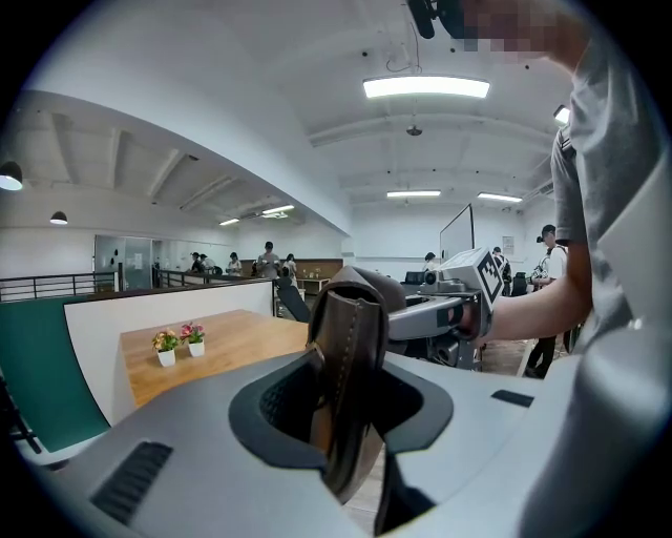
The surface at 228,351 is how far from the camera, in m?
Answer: 0.623 m
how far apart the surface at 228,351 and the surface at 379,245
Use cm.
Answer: 458.7 cm
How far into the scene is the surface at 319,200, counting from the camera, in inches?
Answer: 115.5 in
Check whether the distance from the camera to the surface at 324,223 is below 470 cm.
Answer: yes
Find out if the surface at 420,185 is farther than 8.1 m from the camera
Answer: no
